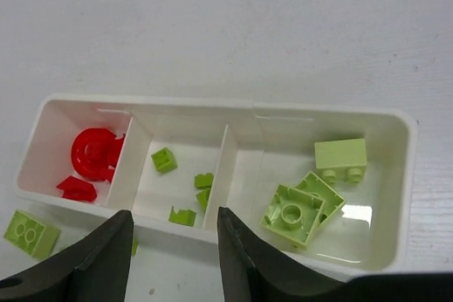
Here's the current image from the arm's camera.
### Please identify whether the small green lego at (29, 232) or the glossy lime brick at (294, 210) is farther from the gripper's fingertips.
The small green lego

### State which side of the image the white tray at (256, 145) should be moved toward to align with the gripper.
Left

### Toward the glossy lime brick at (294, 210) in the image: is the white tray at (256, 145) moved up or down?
Down

